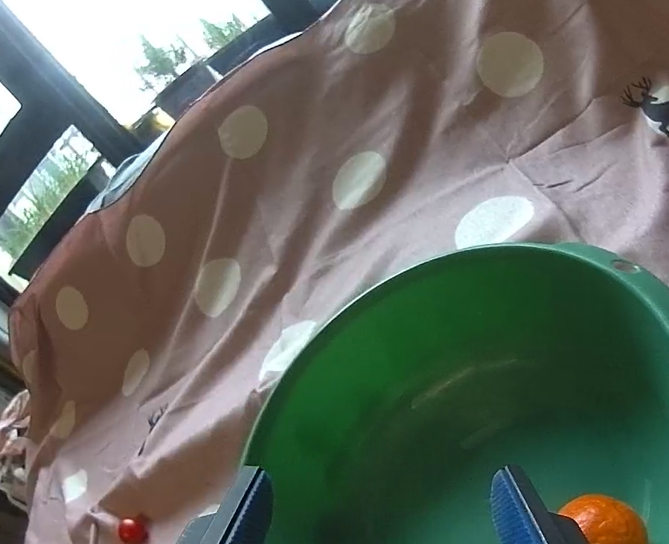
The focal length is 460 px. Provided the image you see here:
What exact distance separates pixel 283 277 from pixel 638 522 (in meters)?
0.39

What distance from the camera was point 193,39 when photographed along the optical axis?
3.747 ft

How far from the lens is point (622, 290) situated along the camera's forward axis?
15.4 cm

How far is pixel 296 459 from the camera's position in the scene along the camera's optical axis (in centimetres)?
23.2

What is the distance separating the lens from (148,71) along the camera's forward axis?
1.16 m

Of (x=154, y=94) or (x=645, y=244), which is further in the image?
(x=154, y=94)

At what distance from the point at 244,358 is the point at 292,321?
60 mm

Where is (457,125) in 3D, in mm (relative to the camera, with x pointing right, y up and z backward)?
(118, 151, -435)

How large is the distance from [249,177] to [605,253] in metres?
0.44

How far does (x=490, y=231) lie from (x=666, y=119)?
18.5 centimetres

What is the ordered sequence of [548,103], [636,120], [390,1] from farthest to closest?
1. [390,1]
2. [548,103]
3. [636,120]

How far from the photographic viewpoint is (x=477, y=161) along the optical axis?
0.41 metres

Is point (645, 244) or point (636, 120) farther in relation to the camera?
point (636, 120)

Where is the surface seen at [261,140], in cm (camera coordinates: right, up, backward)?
(-9.1, 16.4, -54.7)

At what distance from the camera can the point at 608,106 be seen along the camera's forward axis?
0.34m

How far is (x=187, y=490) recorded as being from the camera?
1.136 ft

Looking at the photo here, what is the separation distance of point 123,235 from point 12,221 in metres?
0.98

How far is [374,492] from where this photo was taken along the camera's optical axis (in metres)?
0.24

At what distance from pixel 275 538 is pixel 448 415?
0.12 meters

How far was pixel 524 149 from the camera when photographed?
0.39 metres

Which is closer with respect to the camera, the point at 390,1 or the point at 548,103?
the point at 548,103

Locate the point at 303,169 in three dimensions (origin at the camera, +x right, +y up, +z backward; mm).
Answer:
(-37, 119, -520)

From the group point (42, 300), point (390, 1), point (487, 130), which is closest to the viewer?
point (487, 130)
